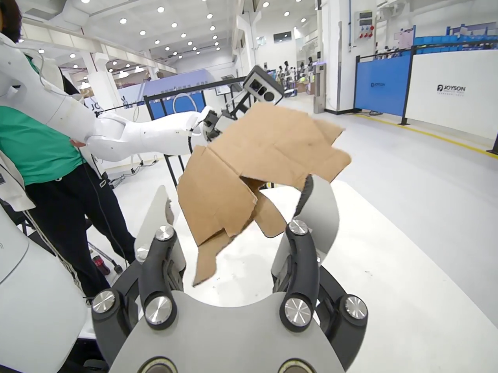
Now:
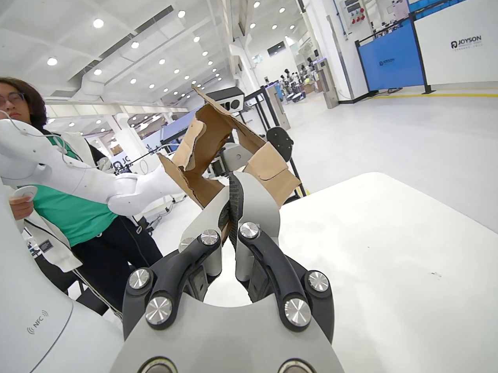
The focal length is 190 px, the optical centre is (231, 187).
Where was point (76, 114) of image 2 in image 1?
[49, 40]
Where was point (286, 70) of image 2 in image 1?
[286, 62]
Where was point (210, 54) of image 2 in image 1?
[214, 19]
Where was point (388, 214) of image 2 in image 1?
[343, 218]
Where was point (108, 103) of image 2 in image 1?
[89, 37]
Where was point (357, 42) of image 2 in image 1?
[358, 57]
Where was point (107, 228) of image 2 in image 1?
[69, 174]
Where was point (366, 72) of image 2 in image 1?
[356, 89]
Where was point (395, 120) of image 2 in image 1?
[369, 140]
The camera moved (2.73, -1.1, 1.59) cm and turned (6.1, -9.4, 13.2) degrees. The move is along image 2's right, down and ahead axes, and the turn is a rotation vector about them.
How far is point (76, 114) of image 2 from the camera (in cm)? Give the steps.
Same point in image 1: (49, 40)
Lens distortion: too large to triangulate
Depth by eye ~ 432.0 cm
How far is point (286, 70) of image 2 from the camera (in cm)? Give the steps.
Same point in image 1: (286, 62)
Lens distortion: too large to triangulate
Depth by eye ~ 551.1 cm
